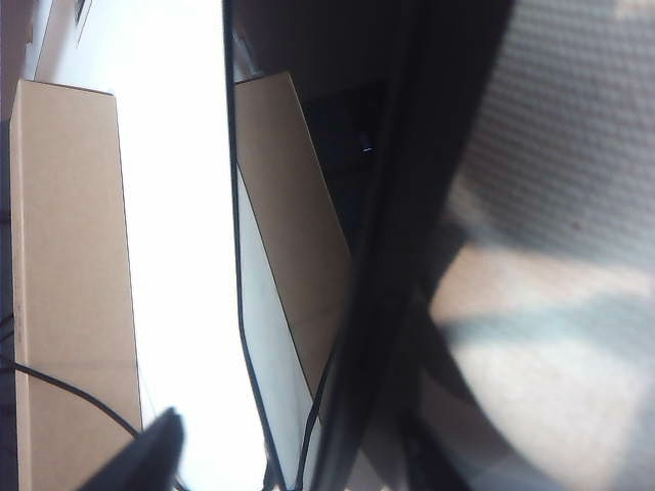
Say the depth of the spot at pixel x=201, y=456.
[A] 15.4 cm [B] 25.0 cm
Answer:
[B] 25.0 cm
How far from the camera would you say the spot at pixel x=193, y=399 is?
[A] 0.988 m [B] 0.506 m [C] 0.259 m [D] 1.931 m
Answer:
[C] 0.259 m
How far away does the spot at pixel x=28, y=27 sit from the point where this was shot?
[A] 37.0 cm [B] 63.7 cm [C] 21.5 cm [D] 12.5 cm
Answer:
[B] 63.7 cm
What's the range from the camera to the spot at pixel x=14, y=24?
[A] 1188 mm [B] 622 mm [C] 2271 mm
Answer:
[B] 622 mm
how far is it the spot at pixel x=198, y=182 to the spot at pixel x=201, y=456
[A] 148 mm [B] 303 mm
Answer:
[A] 148 mm
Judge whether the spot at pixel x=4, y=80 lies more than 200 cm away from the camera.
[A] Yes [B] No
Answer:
[B] No
